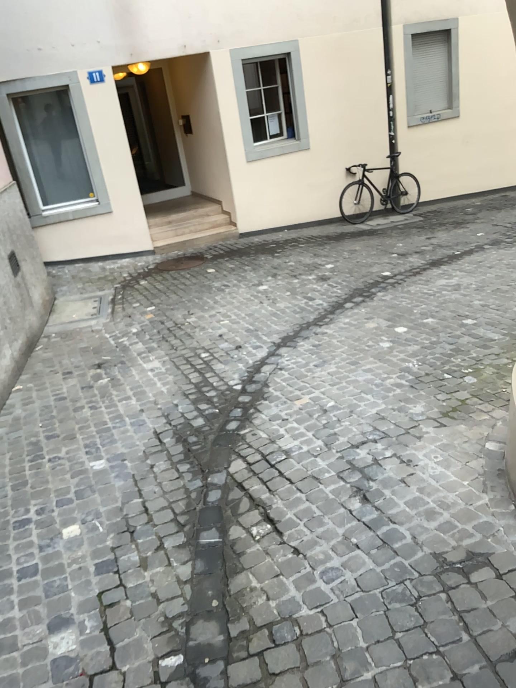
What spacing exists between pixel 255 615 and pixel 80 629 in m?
0.65

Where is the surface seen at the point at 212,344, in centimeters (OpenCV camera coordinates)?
(-38, 6, 490)

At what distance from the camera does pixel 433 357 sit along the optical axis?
4.07 m

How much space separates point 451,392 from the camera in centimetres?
350

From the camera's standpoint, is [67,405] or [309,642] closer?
[309,642]

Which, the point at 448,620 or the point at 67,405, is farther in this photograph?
the point at 67,405

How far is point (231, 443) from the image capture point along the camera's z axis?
10.8 ft

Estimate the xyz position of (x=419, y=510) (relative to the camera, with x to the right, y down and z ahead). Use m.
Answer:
(0.68, 0.73, 2.42)

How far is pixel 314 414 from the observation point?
11.3 feet

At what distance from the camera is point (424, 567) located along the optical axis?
6.93ft

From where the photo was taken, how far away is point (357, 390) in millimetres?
3672

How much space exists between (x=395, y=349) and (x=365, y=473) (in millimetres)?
1712

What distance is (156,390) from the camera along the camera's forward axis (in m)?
4.15

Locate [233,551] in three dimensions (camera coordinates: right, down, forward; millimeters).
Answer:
(-96, 901, 2424)

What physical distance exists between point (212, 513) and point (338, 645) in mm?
976

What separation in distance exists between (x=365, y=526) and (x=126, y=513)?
1152 millimetres

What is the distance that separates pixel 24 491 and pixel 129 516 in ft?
2.30

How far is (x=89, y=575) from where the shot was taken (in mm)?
2393

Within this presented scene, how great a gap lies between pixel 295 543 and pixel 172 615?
56 cm

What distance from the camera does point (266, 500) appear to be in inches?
107
